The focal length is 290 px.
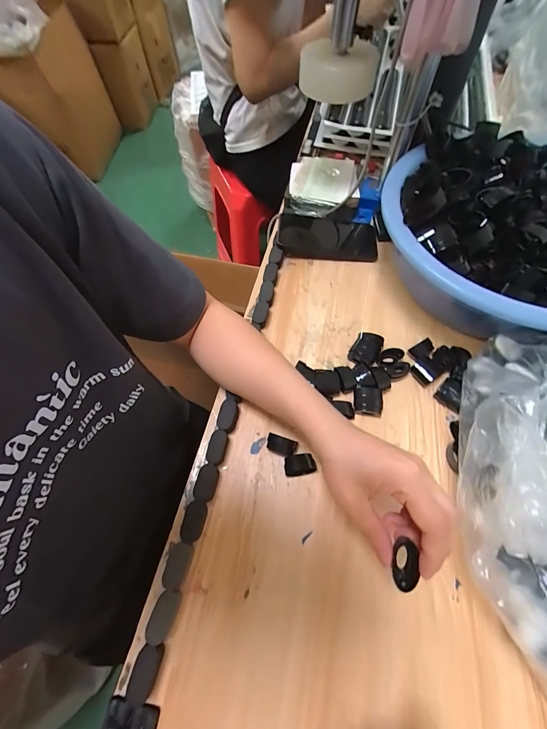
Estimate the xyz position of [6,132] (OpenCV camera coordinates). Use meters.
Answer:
(-0.149, -0.130, 0.165)

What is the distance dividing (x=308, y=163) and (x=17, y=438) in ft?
1.899

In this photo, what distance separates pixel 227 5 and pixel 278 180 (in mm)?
316

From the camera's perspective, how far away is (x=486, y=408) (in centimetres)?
25.6

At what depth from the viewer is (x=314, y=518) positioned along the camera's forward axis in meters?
0.304

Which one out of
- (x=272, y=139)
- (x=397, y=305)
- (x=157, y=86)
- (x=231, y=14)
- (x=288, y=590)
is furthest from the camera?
(x=157, y=86)

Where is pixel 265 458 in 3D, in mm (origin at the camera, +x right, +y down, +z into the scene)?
(-9, 107, 332)

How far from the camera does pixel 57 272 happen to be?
7.58 inches

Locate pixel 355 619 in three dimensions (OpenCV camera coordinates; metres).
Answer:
(0.070, 0.220, 0.254)

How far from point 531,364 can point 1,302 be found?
1.528 ft

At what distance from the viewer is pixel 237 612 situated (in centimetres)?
26.9

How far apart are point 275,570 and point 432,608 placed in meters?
0.140

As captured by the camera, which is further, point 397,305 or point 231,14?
point 231,14

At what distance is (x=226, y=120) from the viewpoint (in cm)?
73.8

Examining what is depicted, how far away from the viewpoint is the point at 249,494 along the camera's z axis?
316 millimetres

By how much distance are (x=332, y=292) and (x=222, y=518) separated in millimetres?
339

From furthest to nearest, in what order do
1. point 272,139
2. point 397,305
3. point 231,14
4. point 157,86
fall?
1. point 157,86
2. point 272,139
3. point 231,14
4. point 397,305

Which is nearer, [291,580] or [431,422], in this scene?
[291,580]

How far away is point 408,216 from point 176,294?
0.941 feet

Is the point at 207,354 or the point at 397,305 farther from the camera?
the point at 397,305

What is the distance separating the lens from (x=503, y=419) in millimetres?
240

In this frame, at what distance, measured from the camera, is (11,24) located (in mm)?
1237

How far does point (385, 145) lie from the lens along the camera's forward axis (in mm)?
612
